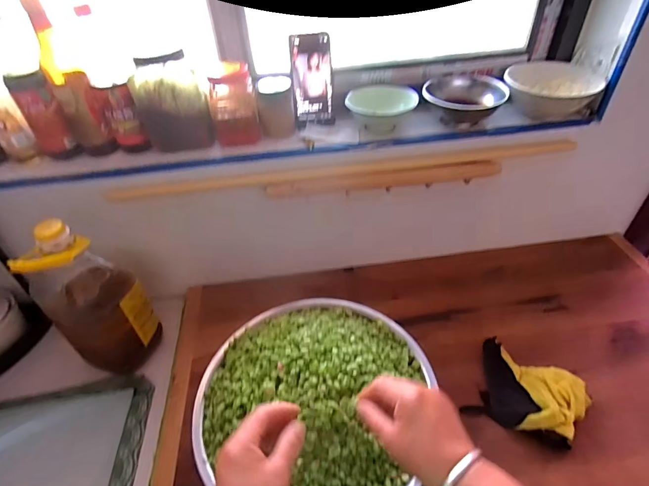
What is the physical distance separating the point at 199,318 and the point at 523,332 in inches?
24.75

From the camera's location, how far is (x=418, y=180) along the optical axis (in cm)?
73.9

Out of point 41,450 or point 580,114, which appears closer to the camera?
point 41,450

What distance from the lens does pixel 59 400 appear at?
0.689 metres

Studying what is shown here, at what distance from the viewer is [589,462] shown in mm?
570

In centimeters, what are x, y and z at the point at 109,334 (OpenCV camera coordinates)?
(-38.1, 16.2, 69.0)

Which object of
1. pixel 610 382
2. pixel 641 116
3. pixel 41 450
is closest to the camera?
pixel 41 450

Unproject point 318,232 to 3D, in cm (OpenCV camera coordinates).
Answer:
(-1.2, -2.0, 76.1)

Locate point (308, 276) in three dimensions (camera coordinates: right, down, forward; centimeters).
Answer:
(-3.6, 7.6, 87.7)

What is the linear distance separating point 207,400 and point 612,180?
2.951ft

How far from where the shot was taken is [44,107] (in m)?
0.639

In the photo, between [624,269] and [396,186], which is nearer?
[396,186]

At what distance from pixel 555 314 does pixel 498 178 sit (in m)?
0.293

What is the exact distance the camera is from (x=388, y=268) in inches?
33.98

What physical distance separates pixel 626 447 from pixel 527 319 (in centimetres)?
24.0

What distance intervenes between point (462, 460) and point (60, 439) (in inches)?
23.66

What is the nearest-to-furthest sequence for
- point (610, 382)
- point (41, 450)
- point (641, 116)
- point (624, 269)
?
point (41, 450), point (610, 382), point (641, 116), point (624, 269)

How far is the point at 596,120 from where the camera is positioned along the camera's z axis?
0.723 metres

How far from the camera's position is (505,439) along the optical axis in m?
0.600

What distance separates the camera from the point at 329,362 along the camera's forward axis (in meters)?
0.509

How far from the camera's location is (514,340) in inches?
27.63

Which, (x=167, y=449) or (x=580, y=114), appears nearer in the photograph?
(x=167, y=449)

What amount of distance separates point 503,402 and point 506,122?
20.07 inches
